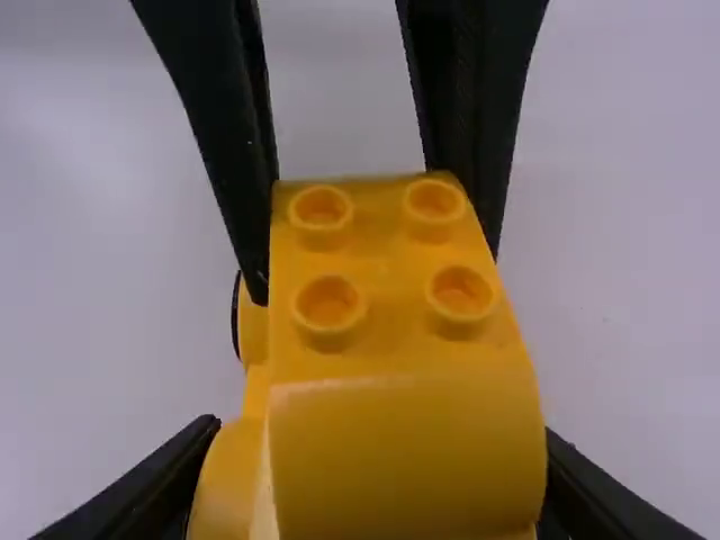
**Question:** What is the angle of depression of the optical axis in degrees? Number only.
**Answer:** 52

